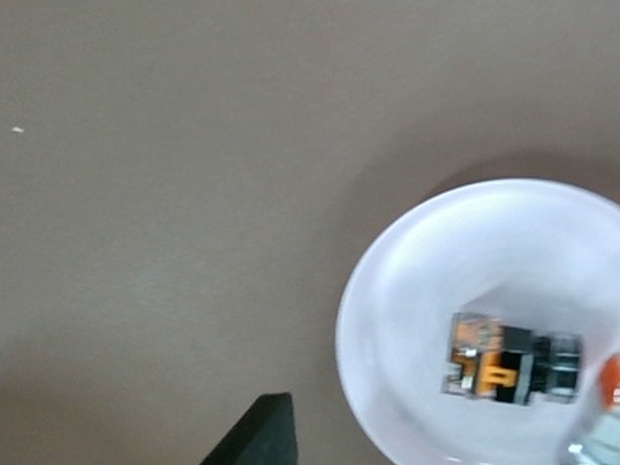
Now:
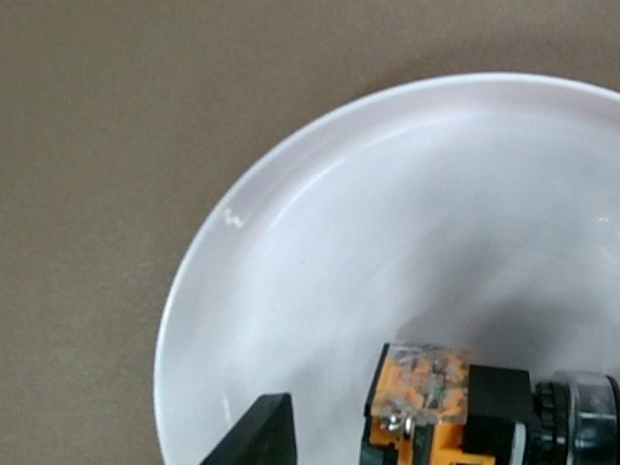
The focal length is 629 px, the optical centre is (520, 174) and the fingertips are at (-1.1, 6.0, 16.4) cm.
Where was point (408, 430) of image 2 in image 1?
[472, 355]
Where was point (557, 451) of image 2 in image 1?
[545, 370]
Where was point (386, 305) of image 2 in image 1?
[457, 292]
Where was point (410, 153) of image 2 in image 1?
[470, 215]
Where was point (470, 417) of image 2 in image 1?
[503, 350]
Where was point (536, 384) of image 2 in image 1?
[536, 337]
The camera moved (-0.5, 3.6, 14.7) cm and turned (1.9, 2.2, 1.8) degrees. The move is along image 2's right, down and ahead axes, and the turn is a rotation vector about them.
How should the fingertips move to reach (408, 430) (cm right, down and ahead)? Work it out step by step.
In image 1: (472, 355)
Lens distortion: small
With the camera's turn undone = (472, 355) rotated by (-1.9, -2.2, -1.8) degrees = (453, 380)
Disparity in y = 380 - 430 = -50 px
Pixels from centre = 380 - 174 = 206 px
Depth = (focal length * move down - pixels from centre * move ahead) / disparity = (629 * 3.6 - 206 * 14.7) / (-50) = (2264.4 - 3028.2) / (-50) = -763.8 / (-50) = 15.3 cm
Right of the camera = (x - centre x) * depth / focal length = (408 - 520) * 15.3 / 629 = -2.7 cm
Down from the camera = (y - centre y) * depth / focal length = (430 - 174) * 15.3 / 629 = 6.2 cm
From the fingertips = (right, down, depth) - fingertips = (-2.7, 6.2, 15.3) - (-1.1, 6.0, 16.4) = (-1.6, 0.2, -1.1) cm
Between the fingers? yes
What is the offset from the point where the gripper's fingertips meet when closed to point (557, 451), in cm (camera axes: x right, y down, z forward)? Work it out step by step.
In image 1: (545, 370)
Lens distortion: small
With the camera's turn undone = (545, 370) rotated by (-1.9, -2.2, -1.8) degrees = (528, 392)
Disparity in y = 392 - 451 = -59 px
Pixels from centre = 392 - 174 = 218 px
Depth = (focal length * move down - pixels from centre * move ahead) / disparity = (629 * 3.6 - 218 * 14.7) / (-59) = (2264.4 - 3204.6) / (-59) = -940.2 / (-59) = 15.9 cm
Right of the camera = (x - centre x) * depth / focal length = (557 - 520) * 15.9 / 629 = 0.9 cm
Down from the camera = (y - centre y) * depth / focal length = (451 - 174) * 15.9 / 629 = 7.0 cm
From the fingertips = (right, down, depth) - fingertips = (0.9, 7.0, 15.9) - (-1.1, 6.0, 16.4) = (2.0, 1.0, -0.5) cm
Between the fingers? maybe
